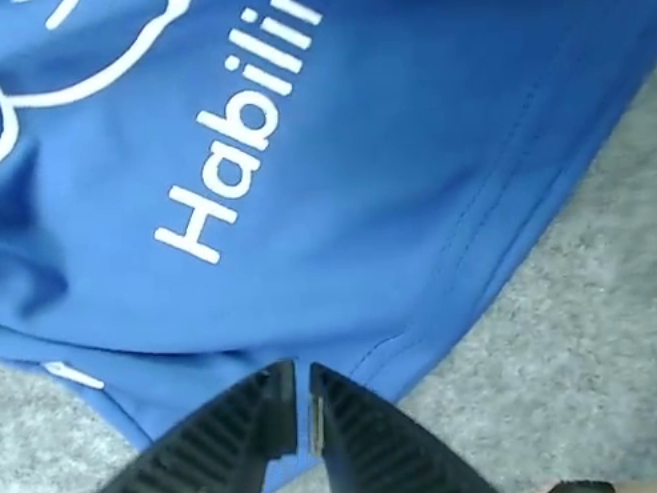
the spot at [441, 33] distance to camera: 0.15 meters
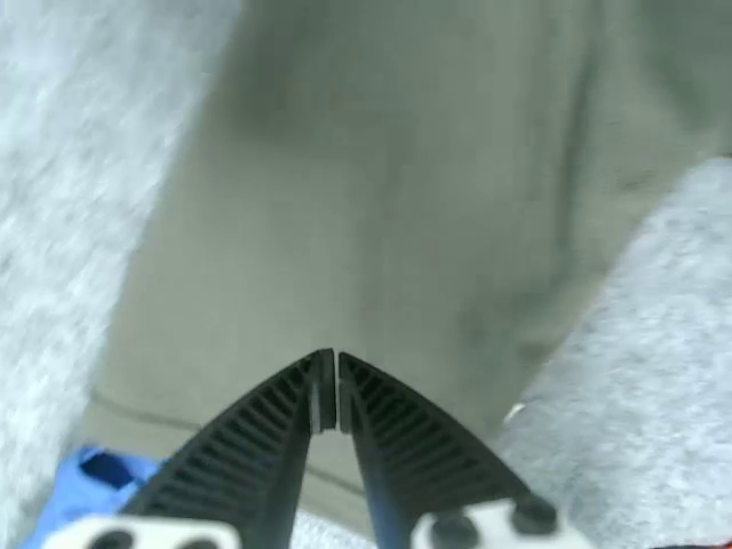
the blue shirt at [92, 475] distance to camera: 0.21 meters
